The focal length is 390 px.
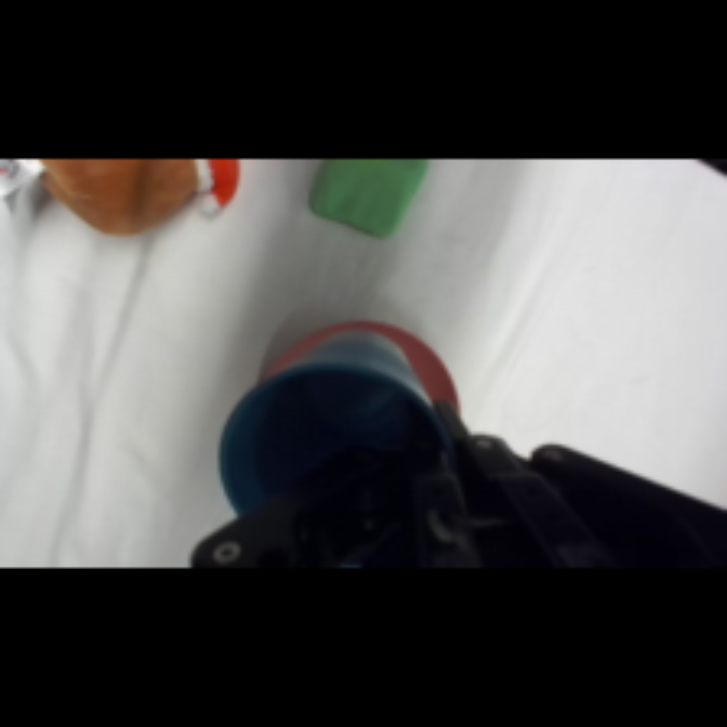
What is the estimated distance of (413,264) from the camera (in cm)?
37.1

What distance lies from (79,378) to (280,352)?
16.1 centimetres

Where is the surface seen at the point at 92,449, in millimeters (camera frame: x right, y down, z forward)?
(-229, 68, 330)

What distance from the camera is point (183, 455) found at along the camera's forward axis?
1.143 ft

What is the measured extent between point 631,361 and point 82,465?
0.565 m

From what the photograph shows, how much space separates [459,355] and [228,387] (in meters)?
0.224

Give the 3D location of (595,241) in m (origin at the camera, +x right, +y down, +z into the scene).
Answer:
(0.244, -0.134, 0.415)

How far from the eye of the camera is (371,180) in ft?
1.023

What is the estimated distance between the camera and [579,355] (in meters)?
0.433

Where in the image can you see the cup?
(316, 436)

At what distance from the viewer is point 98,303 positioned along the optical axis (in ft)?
1.028

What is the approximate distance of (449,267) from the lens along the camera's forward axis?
0.380 meters

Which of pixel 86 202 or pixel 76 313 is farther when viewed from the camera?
pixel 76 313

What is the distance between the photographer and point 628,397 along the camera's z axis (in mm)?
460

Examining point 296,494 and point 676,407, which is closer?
point 296,494

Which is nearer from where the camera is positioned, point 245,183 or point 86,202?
point 86,202

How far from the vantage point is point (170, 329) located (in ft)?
1.079

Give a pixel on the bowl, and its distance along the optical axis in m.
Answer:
[426, 368], 0.340 m
